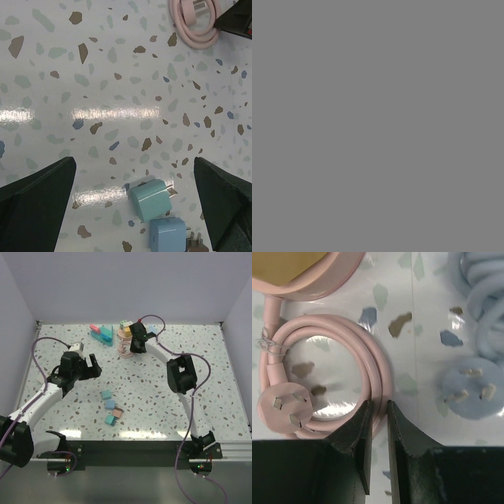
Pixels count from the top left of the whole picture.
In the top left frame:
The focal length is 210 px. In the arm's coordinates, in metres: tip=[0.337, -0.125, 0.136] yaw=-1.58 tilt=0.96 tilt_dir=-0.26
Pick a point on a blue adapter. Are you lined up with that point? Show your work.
Blue adapter: pixel (167, 234)
Going straight down, the gripper lands at: (104, 153)
Error right in the image: about 0.079 m
Error up in the image: about -0.103 m
Image right, in the arm's axes = (cos(yaw), sin(yaw)) = (cos(-1.58), sin(-1.58)) = (-0.009, -1.000)
Image up, in the arm's axes = (-sin(yaw), cos(yaw)) = (1.000, -0.009)
Move = error right * image right + error up * image up = 0.079 * (-0.009, -1.000) + (-0.103) * (1.000, -0.009) = (-0.104, -0.078) m
New position = tip + move = (0.337, -0.125) + (-0.104, -0.078) = (0.233, -0.203) m
Distance to move = sqrt((-0.104)^2 + (-0.078)^2) = 0.130 m
Lined up (within 0.02 m)? 0.130 >= 0.02, so no
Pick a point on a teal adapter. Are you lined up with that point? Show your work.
Teal adapter: pixel (151, 199)
Going straight down, the gripper lands at: (104, 153)
Error right in the image: about 0.056 m
Error up in the image: about -0.056 m
Image right, in the arm's axes = (cos(yaw), sin(yaw)) = (cos(-1.58), sin(-1.58)) = (-0.009, -1.000)
Image up, in the arm's axes = (-sin(yaw), cos(yaw)) = (1.000, -0.009)
Move = error right * image right + error up * image up = 0.056 * (-0.009, -1.000) + (-0.056) * (1.000, -0.009) = (-0.057, -0.055) m
New position = tip + move = (0.337, -0.125) + (-0.057, -0.055) = (0.280, -0.180) m
Distance to move = sqrt((-0.057)^2 + (-0.055)^2) = 0.079 m
Lined up (within 0.02 m)? 0.079 >= 0.02, so no
